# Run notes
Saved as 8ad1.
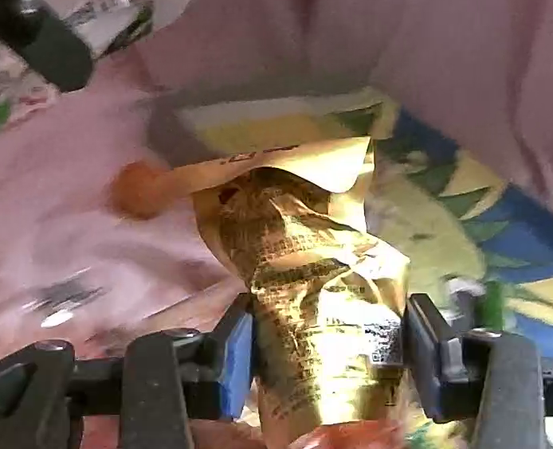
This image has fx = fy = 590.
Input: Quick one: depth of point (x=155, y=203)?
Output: It's roughly 0.337 m from the lens.
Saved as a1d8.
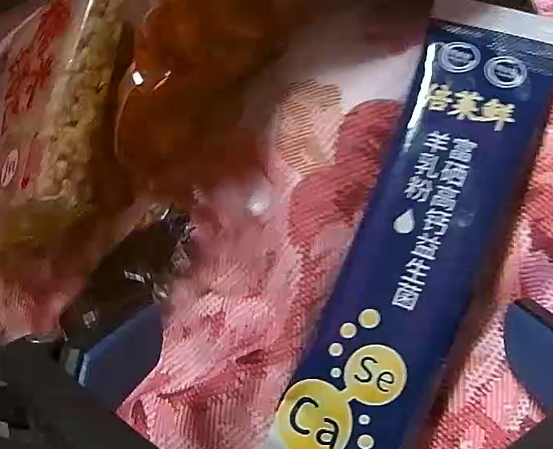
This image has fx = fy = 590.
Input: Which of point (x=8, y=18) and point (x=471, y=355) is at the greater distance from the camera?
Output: Point (x=8, y=18), I'd say.
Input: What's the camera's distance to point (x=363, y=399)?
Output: 0.152 m, roughly.
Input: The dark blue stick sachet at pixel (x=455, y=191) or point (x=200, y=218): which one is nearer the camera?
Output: The dark blue stick sachet at pixel (x=455, y=191), by the look of it.
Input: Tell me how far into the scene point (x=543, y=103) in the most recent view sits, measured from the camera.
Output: 0.154 m or so.
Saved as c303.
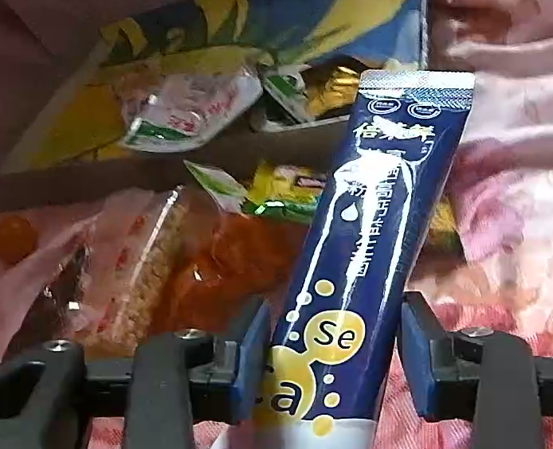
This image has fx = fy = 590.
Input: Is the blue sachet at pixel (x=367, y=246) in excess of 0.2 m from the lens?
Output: no
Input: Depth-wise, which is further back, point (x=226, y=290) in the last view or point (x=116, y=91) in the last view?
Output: I'd go with point (x=116, y=91) in the last view.
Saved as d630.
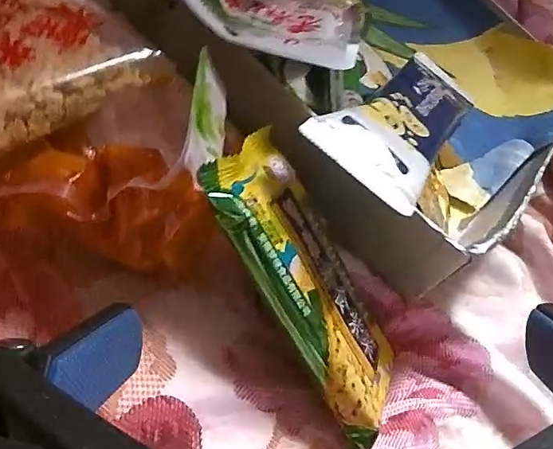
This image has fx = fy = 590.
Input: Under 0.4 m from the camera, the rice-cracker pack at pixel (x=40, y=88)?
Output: yes
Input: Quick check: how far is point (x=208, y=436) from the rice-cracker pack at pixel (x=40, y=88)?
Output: Estimated: 0.118 m.
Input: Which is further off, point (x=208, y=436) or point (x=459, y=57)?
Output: Point (x=459, y=57) lies farther out.
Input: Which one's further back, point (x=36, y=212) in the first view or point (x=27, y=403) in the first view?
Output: Point (x=36, y=212) in the first view is farther.
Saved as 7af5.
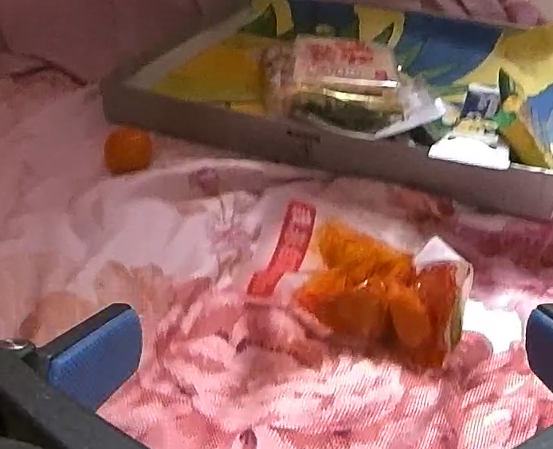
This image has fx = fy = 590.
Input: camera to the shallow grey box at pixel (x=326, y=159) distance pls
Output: About 0.379 m from the camera.
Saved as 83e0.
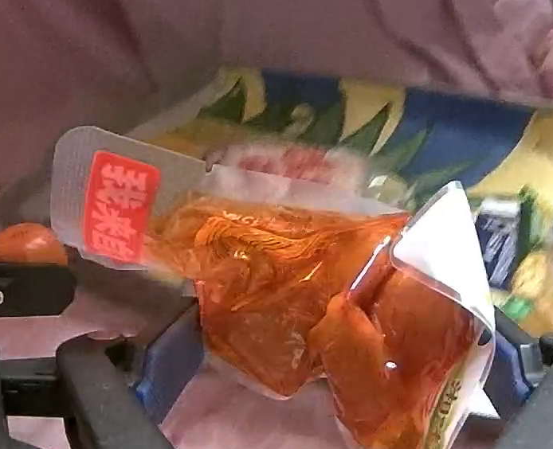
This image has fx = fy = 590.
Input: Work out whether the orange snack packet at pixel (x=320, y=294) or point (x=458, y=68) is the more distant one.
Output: Point (x=458, y=68) is farther.
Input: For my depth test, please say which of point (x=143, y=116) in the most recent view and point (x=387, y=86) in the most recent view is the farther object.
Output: My answer is point (x=143, y=116) in the most recent view.
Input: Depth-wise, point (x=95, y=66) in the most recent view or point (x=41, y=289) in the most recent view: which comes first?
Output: Point (x=41, y=289) in the most recent view is nearer.
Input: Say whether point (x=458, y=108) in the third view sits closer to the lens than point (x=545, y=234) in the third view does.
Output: yes
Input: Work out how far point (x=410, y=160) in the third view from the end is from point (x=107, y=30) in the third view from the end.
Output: Best guess: 0.117 m.
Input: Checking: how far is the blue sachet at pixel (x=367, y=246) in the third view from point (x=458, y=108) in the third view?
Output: Around 0.058 m.
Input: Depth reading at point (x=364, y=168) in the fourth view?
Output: I'd say 0.190 m.
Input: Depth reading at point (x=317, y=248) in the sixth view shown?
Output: Somewhere near 0.128 m.
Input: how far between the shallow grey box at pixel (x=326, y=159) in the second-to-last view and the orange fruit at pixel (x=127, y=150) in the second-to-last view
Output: That's roughly 0.134 m.
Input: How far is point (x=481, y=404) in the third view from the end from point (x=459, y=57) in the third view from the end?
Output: They're about 0.240 m apart.
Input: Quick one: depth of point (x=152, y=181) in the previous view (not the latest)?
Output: About 0.366 m from the camera.
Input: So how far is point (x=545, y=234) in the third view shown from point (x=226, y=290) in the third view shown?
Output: They're about 0.161 m apart.
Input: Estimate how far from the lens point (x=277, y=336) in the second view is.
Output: It's 0.172 m away.
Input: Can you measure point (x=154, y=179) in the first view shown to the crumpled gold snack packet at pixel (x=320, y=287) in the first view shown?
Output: Around 0.220 m, point to point.
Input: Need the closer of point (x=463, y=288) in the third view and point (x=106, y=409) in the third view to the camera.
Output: Point (x=106, y=409) in the third view.
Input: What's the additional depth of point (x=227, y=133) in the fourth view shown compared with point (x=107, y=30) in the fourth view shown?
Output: I'd say 0.036 m.
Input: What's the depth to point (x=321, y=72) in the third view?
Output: That's 0.373 m.
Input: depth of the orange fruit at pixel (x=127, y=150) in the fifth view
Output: Estimated at 0.394 m.
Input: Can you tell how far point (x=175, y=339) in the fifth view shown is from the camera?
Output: 0.286 m or so.
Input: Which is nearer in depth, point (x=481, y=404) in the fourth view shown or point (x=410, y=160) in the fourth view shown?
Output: Point (x=410, y=160) in the fourth view shown is closer to the camera.
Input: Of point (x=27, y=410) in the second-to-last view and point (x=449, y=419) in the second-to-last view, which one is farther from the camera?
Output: Point (x=449, y=419) in the second-to-last view sits farther back.
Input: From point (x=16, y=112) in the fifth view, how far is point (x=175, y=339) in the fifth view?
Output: About 0.277 m.
